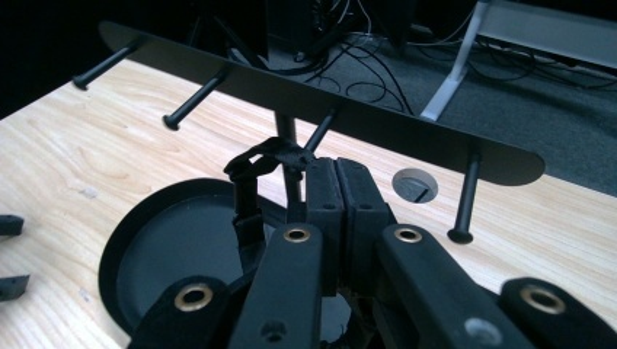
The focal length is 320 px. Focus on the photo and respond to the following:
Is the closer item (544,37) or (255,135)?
(255,135)

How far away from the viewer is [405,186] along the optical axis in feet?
1.187

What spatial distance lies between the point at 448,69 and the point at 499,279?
1.550m

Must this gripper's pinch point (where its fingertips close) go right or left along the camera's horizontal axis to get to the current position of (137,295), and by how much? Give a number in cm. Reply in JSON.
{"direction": "left", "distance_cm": 16.1}

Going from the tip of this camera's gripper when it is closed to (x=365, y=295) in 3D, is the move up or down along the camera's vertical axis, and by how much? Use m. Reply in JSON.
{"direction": "down", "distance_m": 0.026}

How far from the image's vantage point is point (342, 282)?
0.285 feet

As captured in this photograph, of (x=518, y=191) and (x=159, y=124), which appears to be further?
(x=159, y=124)

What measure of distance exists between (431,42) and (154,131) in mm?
1694

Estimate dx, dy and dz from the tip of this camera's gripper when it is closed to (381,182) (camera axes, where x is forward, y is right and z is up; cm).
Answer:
(24.3, 7.4, -0.3)

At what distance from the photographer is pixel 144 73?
1.687ft

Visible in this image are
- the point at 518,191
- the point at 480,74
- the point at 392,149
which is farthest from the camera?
the point at 480,74

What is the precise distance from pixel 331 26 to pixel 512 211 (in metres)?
1.578

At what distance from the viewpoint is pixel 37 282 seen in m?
0.294

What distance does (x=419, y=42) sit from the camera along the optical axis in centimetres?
174.5

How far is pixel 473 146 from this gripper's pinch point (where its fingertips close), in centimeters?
6.6

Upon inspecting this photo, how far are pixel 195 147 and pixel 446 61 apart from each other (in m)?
1.602

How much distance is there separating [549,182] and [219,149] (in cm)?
38.5

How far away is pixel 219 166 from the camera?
38.0 centimetres

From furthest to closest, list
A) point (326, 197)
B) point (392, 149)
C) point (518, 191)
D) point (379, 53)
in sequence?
point (379, 53) → point (518, 191) → point (392, 149) → point (326, 197)

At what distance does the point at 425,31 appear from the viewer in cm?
181.0

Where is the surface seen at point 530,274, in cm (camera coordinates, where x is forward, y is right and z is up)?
(28.3, 20.1, -9.0)

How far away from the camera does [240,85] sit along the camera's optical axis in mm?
170

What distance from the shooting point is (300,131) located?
0.415m

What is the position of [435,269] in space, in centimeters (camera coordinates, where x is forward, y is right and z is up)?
(6.1, 2.5, -1.8)

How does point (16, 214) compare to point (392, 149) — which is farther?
point (16, 214)

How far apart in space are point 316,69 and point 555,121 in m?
1.093

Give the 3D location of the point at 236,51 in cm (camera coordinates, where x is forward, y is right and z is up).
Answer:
(148.1, -33.5, 57.6)
